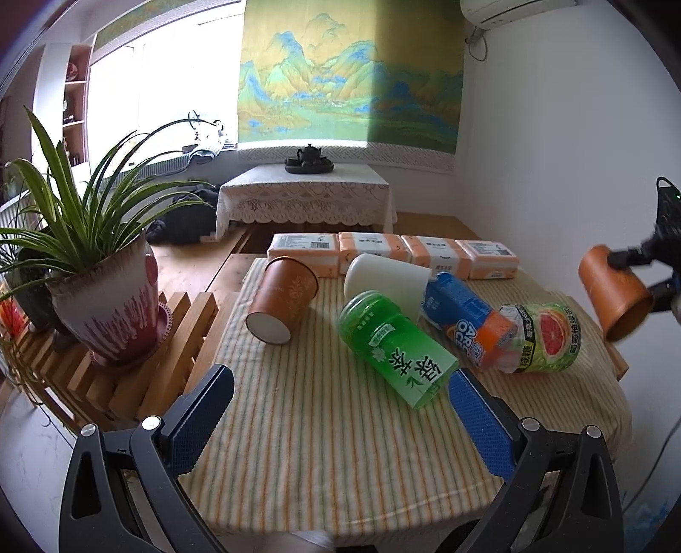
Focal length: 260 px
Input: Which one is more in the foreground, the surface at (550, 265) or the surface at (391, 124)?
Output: the surface at (550, 265)
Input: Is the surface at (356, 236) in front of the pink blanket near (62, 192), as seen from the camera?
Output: not found
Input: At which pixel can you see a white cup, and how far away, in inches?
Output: (385, 280), 12.0 inches
